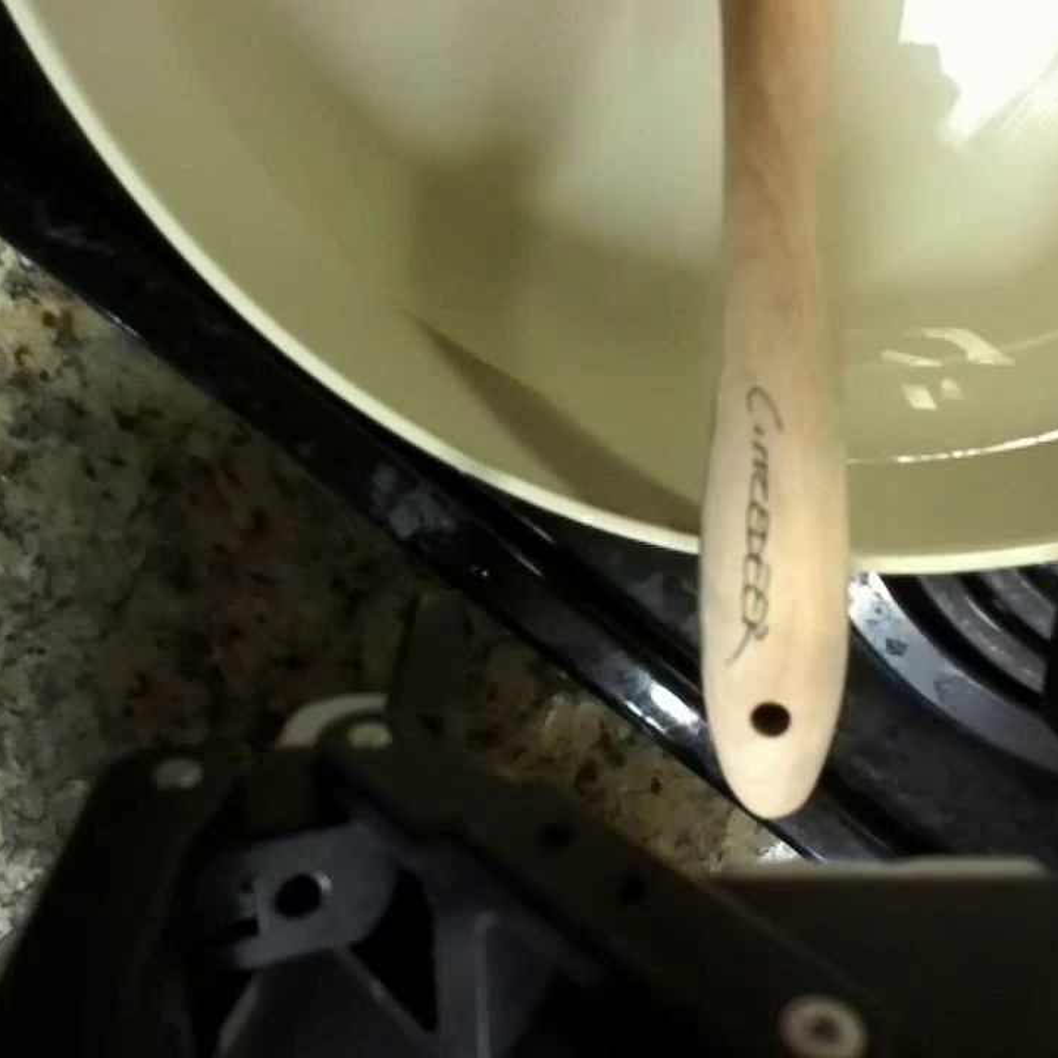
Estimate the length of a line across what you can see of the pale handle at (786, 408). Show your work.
Actual size ~ 1.8 cm
Endpoints: (714, 408), (838, 408)
Apparent size = 838 - 714 = 124 px
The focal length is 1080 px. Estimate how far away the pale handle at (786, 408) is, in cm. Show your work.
Depth = focal length * actual size / apparent size = 1080 * 1.8 / 124 = 15.7 cm
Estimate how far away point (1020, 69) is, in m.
0.204
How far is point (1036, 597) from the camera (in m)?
0.233
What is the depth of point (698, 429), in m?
0.202
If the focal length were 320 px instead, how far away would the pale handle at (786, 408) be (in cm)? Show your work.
Depth = focal length * actual size / apparent size = 320 * 1.8 / 124 = 4.6 cm
